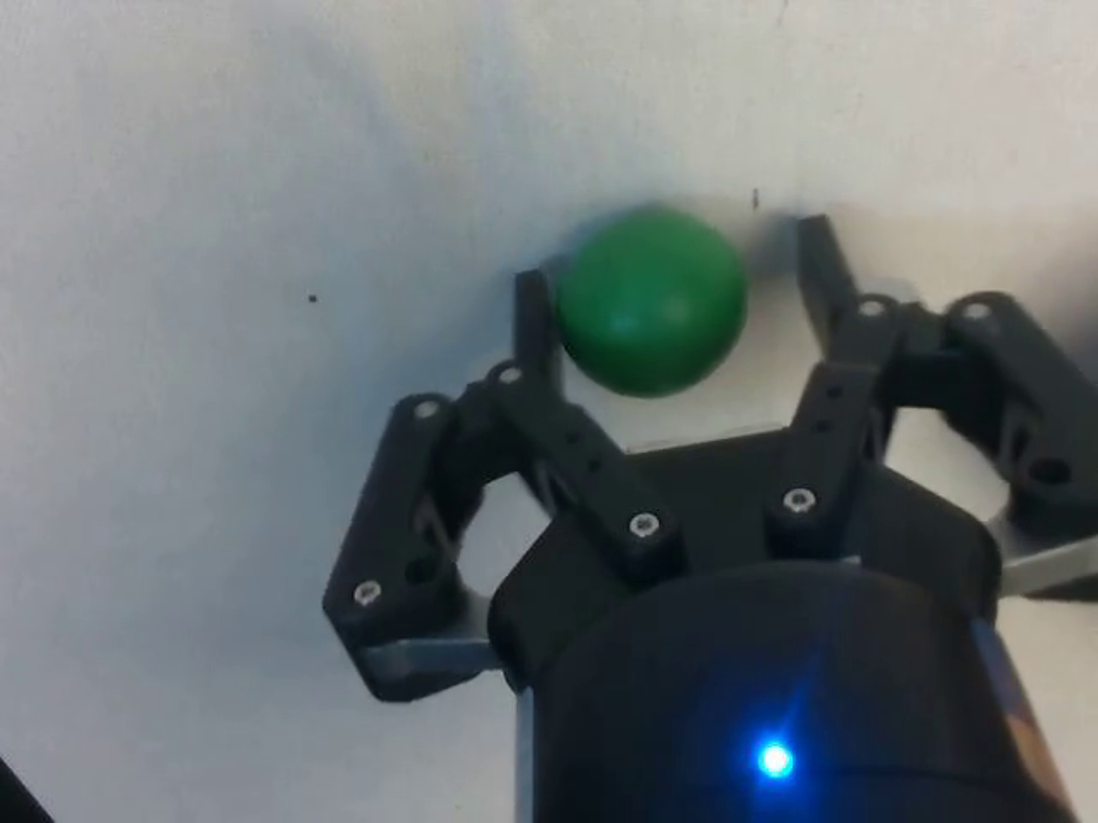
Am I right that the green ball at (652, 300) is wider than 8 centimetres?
nope
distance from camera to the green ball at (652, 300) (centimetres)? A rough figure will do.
roughly 22 centimetres
